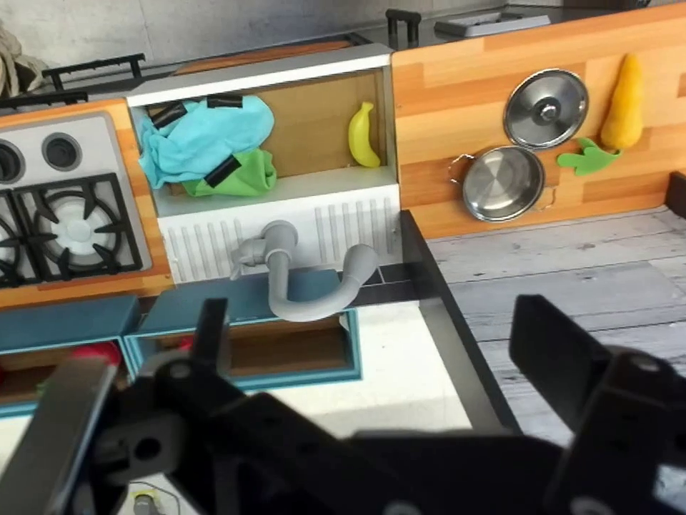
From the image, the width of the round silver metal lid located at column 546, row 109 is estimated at 9.5 centimetres.
